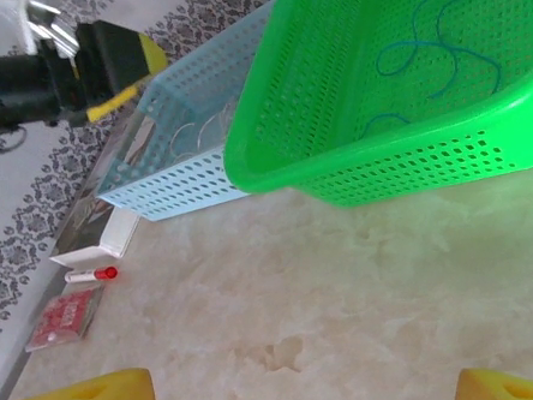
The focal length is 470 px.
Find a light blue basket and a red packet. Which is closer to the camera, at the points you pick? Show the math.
Light blue basket: at (167, 172), depth: about 48.1 cm
Red packet: at (66, 317), depth: about 64.1 cm
Compare the depths: 48.1 < 64.1
Closer: light blue basket
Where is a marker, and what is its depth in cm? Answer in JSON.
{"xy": [103, 274], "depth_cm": 62.3}
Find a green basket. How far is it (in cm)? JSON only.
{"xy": [328, 127], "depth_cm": 43.4}
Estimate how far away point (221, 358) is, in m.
0.402
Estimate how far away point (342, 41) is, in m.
0.481
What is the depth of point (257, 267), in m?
0.433
